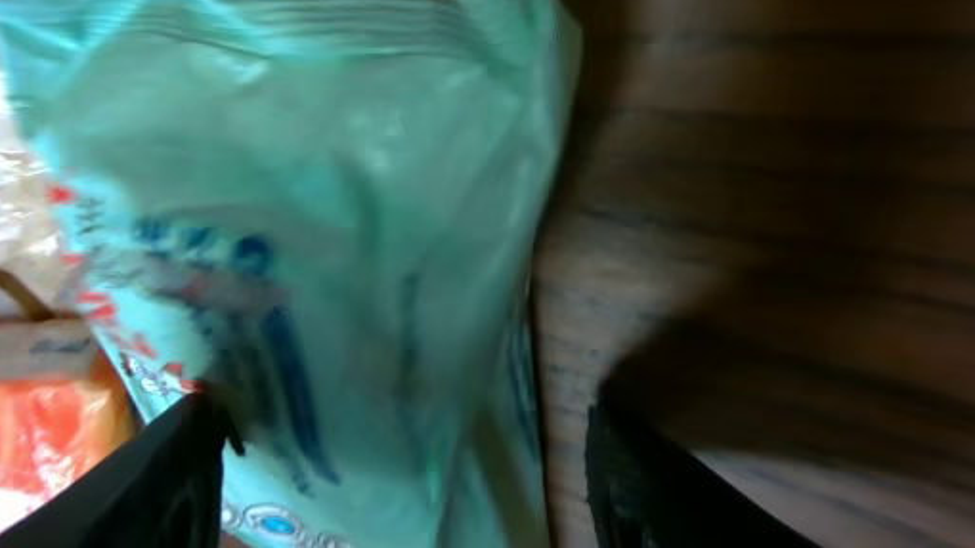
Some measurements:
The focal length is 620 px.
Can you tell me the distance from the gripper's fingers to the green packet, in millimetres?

48 millimetres

